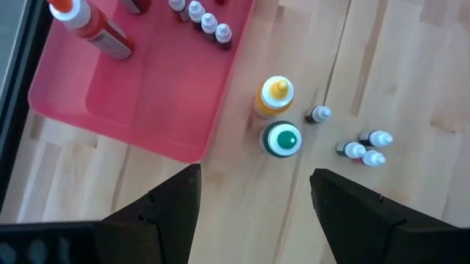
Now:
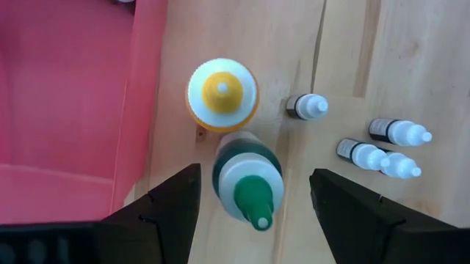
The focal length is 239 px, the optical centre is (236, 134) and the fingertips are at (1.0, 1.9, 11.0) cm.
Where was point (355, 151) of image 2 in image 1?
[346, 146]
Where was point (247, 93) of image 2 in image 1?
[290, 91]
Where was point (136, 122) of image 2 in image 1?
[220, 107]
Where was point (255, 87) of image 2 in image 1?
[293, 91]
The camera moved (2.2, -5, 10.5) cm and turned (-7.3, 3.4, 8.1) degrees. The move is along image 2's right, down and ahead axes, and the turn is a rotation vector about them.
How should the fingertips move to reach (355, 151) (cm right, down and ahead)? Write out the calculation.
Match in image 1: (346, 146)
Lens distortion: small
Corrected for the turn = (346, 146) rotated by (7.3, -3.4, -8.1) degrees = (328, 101)
Parallax in y = 101 - 151 = -50 px
Pixels from centre = 101 - 134 = -33 px
Depth = (focal length * move down - pixels from centre * move ahead) / parallax = (239 * (-5) - (-33) * 10.5) / (-50) = (-1195 - (-346.5)) / (-50) = -848.5 / (-50) = 17.0 cm
Right of the camera = (x - centre x) * depth / focal length = (355 - 236) * 17.0 / 239 = 8.5 cm
Down from the camera = (y - centre y) * depth / focal length = (151 - 134) * 17.0 / 239 = 1.2 cm
Offset = (right, down, depth) - fingertips = (8.5, 1.2, 17.0) - (1.0, 1.9, 11.0) = (7.5, -0.7, 6.0) cm
Between the fingers? no
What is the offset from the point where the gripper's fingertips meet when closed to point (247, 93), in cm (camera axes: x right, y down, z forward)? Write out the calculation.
Match in image 1: (290, 91)
Lens distortion: small
Corrected for the turn = (290, 91) rotated by (7.3, -3.4, -8.1) degrees = (268, 53)
Parallax in y = 53 - 93 = -40 px
Pixels from centre = 53 - 134 = -81 px
Depth = (focal length * move down - pixels from centre * move ahead) / parallax = (239 * (-5) - (-81) * 10.5) / (-40) = (-1195 - (-850.5)) / (-40) = -344.5 / (-40) = 8.6 cm
Right of the camera = (x - centre x) * depth / focal length = (247 - 236) * 8.6 / 239 = 0.4 cm
Down from the camera = (y - centre y) * depth / focal length = (93 - 134) * 8.6 / 239 = -1.5 cm
Offset = (right, down, depth) - fingertips = (0.4, -1.5, 8.6) - (1.0, 1.9, 11.0) = (-0.6, -3.4, -2.4) cm
Between the fingers? no
